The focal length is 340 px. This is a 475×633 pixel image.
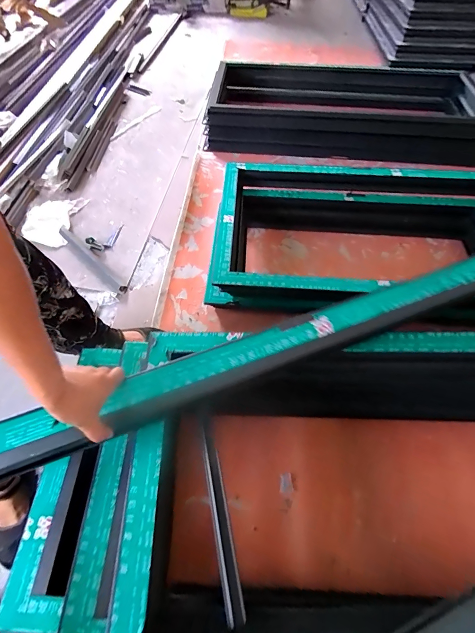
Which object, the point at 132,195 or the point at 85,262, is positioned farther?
the point at 132,195

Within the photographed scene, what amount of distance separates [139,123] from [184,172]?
569 millimetres

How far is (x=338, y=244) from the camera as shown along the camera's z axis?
1242 millimetres

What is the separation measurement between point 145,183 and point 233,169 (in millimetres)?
496

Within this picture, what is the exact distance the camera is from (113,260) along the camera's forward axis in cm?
119.9

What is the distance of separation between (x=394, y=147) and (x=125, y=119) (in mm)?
1404

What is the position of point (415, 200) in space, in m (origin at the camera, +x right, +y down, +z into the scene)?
(0.631, -0.419, 1.214)

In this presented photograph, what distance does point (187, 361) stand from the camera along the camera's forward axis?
54.3cm

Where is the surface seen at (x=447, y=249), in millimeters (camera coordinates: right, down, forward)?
(756, -248, 1243)

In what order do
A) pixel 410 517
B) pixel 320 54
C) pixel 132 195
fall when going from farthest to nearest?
pixel 320 54 → pixel 132 195 → pixel 410 517

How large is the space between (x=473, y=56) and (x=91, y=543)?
114.28 inches

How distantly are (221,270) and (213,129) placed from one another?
3.190ft

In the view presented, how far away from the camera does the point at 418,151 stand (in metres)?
1.497

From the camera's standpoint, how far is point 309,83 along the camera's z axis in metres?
1.773

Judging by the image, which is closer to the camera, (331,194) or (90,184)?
(331,194)

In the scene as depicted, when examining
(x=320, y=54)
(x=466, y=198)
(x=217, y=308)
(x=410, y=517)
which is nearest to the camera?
(x=410, y=517)

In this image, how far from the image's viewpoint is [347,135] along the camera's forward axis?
4.867ft

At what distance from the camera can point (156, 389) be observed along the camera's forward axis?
51.9 centimetres

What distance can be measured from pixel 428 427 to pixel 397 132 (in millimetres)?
1251

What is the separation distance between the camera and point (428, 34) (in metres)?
2.014

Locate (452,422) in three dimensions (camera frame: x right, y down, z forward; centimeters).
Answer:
(54.2, 26.4, 89.6)

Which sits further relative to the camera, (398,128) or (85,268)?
(398,128)

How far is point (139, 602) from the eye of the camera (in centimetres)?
44.4
